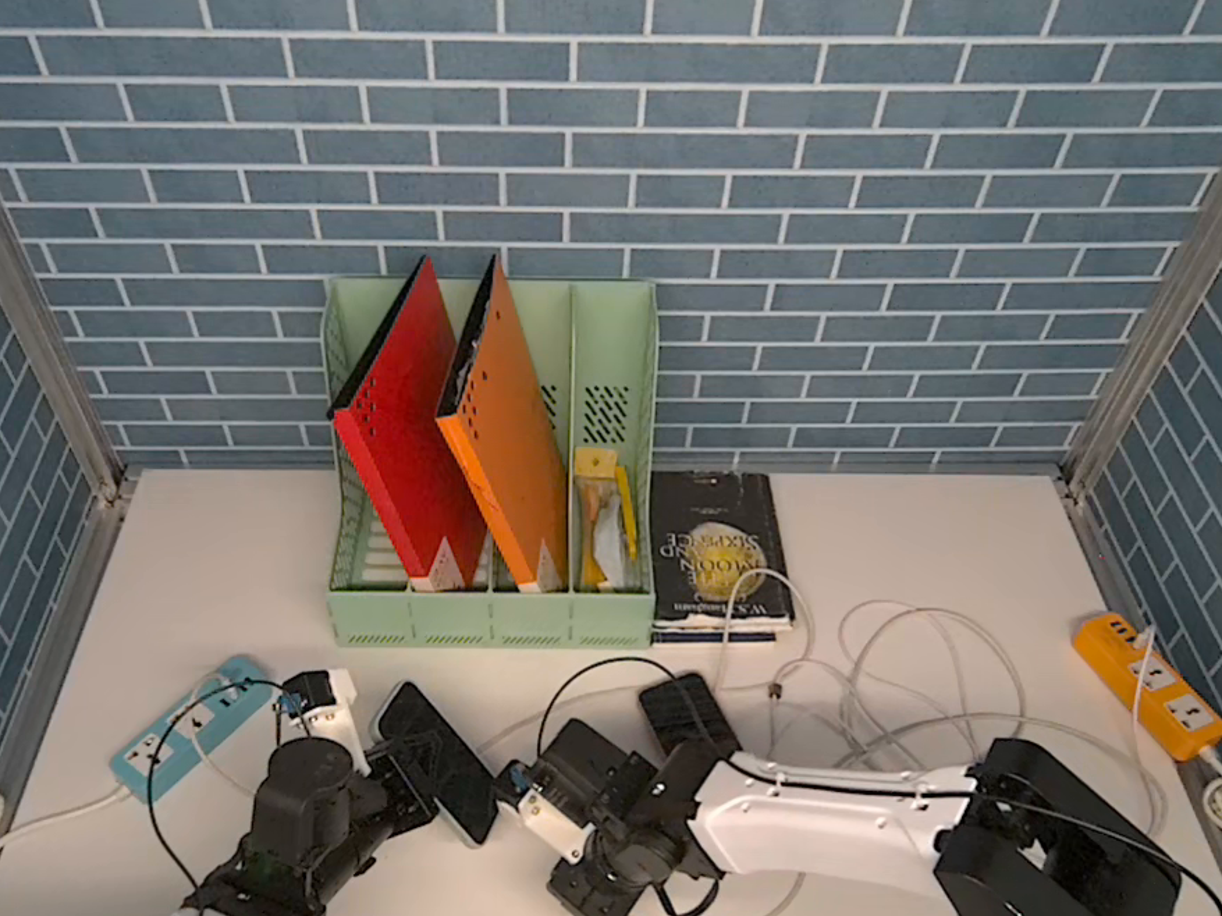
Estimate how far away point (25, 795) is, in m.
0.964
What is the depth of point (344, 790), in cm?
68.8
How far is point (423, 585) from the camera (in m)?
1.012
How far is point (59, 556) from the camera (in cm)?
118.0
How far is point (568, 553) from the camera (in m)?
1.040
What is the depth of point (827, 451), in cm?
126.4
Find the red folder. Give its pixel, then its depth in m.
(386, 411), 0.885 m
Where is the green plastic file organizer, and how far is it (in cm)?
(590, 348), 109.0 cm
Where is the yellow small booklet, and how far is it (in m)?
(608, 507), 1.150 m
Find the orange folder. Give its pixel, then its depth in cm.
(492, 415), 89.2 cm
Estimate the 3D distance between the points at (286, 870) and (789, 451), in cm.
81.9
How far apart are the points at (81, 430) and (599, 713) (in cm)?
69.5
